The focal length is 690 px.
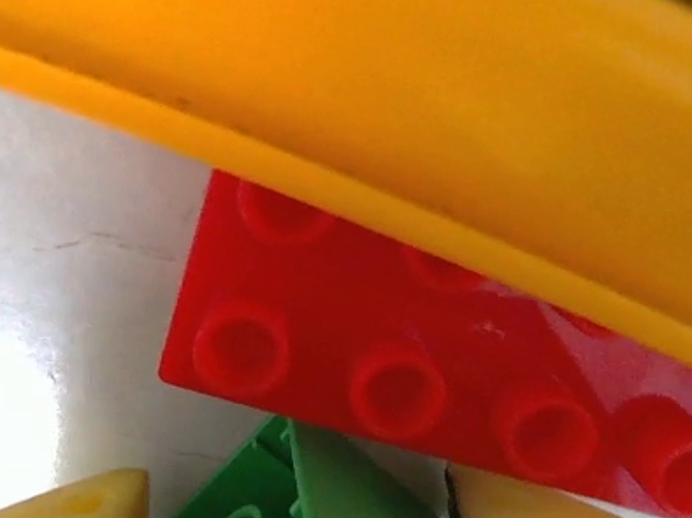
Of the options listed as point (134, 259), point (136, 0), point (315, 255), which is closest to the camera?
point (136, 0)

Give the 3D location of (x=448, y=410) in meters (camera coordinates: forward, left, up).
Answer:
(0.072, -0.010, -0.015)

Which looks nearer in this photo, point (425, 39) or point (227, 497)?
point (425, 39)

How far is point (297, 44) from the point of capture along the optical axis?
1.65 inches

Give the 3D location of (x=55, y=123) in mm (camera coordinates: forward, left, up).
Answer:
(81, 36, 17)

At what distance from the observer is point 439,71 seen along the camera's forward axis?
0.042 meters

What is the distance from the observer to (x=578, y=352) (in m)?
0.072

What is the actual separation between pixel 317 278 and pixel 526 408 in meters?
0.024

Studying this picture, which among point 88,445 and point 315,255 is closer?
point 315,255

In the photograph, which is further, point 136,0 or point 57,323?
point 57,323

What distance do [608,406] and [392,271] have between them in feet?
0.090

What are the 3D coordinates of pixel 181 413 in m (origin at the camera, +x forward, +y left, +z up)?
(0.092, 0.022, -0.021)

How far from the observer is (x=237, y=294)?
67 millimetres

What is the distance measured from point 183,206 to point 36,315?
0.081 feet

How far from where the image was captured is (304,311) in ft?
0.221

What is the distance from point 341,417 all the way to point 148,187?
0.037 metres

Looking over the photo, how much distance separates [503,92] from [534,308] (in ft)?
0.104

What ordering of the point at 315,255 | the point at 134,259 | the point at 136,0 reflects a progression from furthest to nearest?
1. the point at 134,259
2. the point at 315,255
3. the point at 136,0

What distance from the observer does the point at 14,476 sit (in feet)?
0.303

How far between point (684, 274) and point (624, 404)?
0.027m

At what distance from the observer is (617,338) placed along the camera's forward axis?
2.80 inches

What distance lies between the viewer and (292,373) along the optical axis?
6.9 centimetres

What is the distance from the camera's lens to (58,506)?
0.076m
